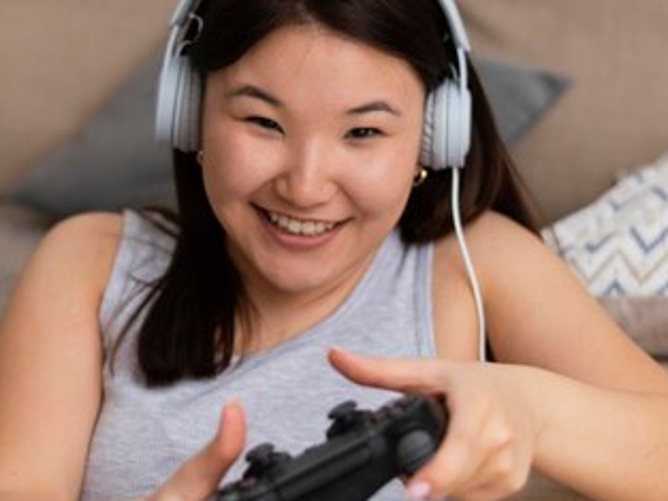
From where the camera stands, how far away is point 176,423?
1.20m

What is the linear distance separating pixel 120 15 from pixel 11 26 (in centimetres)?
14

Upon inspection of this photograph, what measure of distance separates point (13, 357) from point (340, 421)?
0.43m

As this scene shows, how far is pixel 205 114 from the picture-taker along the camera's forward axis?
1.19 meters

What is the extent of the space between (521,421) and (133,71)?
3.75 ft

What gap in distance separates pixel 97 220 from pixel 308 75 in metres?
0.28

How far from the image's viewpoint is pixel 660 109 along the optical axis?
1.84m

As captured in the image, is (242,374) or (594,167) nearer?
(242,374)

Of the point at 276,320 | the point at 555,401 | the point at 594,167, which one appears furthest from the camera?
the point at 594,167

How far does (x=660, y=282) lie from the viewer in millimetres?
1456

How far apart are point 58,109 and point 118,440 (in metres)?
0.93

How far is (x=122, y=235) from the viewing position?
133 centimetres

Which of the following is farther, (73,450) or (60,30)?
(60,30)

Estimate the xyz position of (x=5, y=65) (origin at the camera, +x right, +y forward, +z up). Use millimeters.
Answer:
(-394, 2085, 222)

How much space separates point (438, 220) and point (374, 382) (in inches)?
15.3

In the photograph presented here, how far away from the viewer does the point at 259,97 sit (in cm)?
115

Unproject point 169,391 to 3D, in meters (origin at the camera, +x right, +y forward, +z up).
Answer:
(-0.12, 1.22, -0.10)

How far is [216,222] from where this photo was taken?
129 centimetres

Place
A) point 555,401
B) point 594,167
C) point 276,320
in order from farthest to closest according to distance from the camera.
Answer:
point 594,167 → point 276,320 → point 555,401

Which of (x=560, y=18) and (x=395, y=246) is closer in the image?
(x=395, y=246)

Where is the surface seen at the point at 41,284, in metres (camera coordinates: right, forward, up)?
(-0.21, 1.27, -0.03)

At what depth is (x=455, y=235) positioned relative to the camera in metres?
1.29

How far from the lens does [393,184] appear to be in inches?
45.8
